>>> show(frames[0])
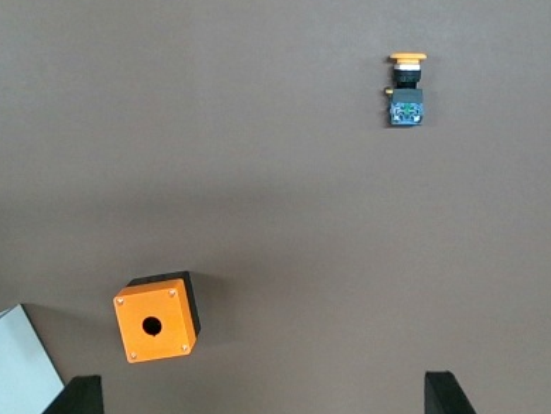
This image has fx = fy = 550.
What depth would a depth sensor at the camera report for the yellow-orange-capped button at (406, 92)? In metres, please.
0.575
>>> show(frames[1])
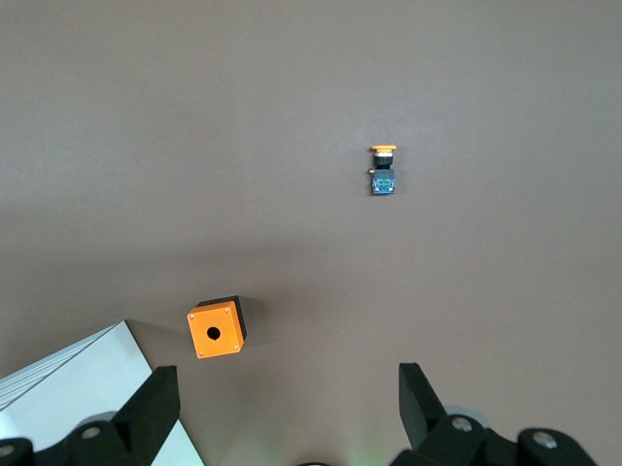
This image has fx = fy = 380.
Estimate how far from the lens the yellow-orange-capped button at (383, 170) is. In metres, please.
0.594
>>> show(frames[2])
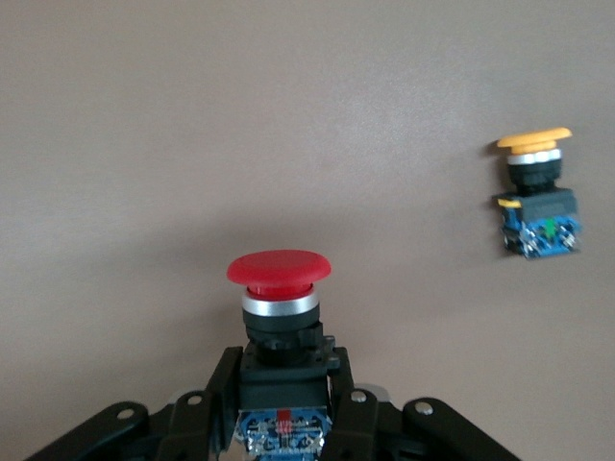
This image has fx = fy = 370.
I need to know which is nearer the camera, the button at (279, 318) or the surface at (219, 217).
button at (279, 318)
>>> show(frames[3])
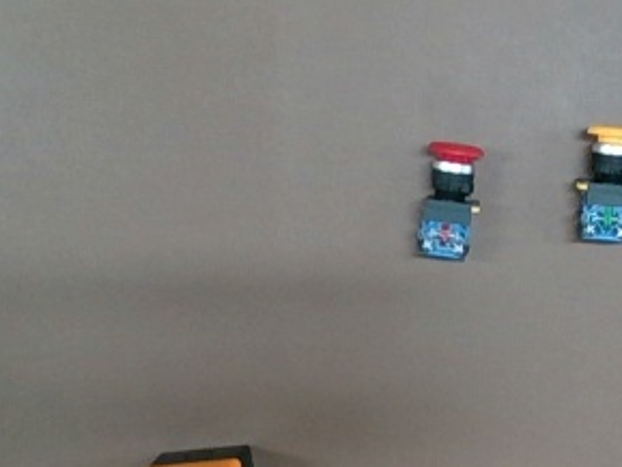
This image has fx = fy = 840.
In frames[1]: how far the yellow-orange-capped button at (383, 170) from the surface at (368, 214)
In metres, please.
0.079
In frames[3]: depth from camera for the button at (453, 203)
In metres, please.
0.565
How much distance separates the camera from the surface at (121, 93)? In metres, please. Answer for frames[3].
0.626
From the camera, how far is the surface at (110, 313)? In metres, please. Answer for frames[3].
0.642
